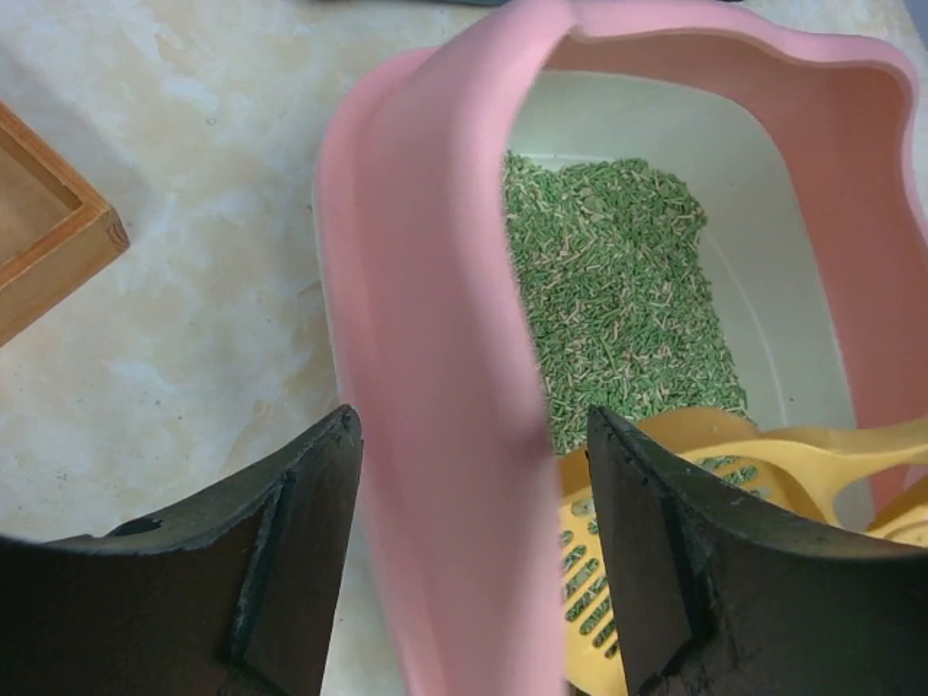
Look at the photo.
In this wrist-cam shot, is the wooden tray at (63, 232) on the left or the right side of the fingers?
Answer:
left
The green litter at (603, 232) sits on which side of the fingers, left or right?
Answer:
right
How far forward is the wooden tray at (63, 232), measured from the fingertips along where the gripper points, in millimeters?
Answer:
76 millimeters
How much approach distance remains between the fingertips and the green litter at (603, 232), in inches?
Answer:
7.3 inches
